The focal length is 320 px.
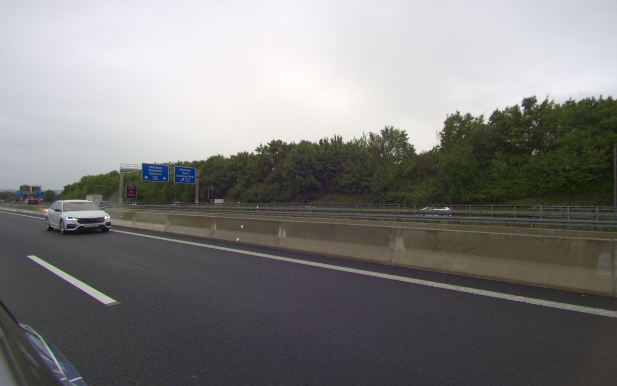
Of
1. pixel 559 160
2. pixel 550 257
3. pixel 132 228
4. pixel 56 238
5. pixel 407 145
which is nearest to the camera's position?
pixel 550 257

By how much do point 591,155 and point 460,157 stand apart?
40.3ft

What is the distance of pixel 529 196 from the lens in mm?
37011

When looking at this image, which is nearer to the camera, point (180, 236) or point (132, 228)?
point (180, 236)

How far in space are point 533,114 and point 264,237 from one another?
41864 millimetres

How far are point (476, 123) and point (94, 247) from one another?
45.7 metres

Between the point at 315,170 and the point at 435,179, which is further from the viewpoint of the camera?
the point at 315,170

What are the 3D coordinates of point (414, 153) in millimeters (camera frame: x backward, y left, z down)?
(-53752, -18579, -6199)

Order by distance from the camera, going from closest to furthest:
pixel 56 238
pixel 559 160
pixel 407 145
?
1. pixel 56 238
2. pixel 559 160
3. pixel 407 145

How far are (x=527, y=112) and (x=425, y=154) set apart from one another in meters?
14.9

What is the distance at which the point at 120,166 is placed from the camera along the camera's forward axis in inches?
2457

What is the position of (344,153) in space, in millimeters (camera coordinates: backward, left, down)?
(-55653, -7055, -6387)

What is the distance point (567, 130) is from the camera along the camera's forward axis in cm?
3504

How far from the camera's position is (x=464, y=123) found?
44.8 metres

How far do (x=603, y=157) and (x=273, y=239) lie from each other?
4245 centimetres

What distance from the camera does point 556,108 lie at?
115 feet

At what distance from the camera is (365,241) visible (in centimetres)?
751

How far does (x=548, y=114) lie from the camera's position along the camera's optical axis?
3726 cm

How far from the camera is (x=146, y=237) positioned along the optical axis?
1252cm

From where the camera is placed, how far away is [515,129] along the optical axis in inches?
1509

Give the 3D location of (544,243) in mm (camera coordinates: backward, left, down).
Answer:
(-5324, -3993, 836)

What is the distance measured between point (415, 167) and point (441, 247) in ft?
143

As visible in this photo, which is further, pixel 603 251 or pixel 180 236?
pixel 180 236
